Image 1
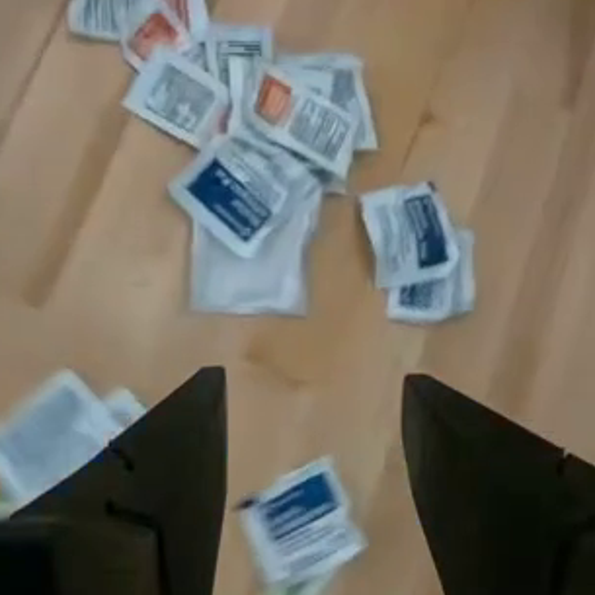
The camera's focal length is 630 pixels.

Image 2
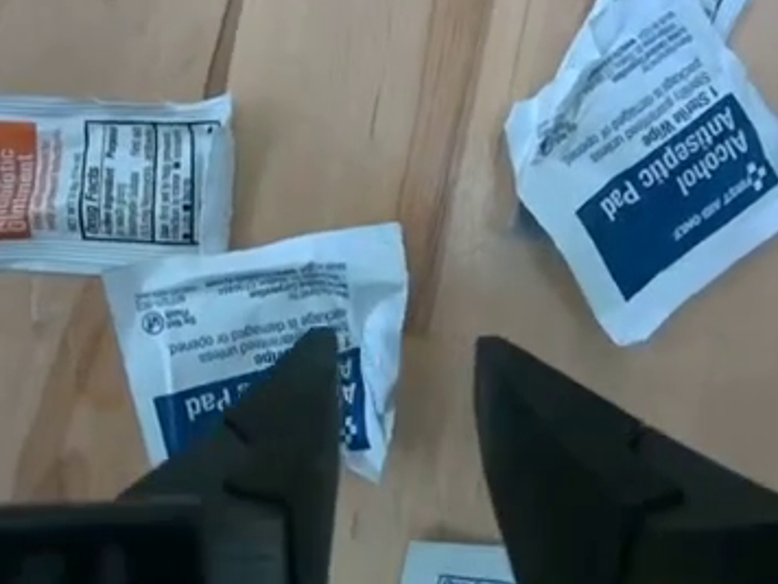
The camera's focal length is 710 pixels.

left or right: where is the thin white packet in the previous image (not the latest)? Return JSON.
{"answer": "left"}

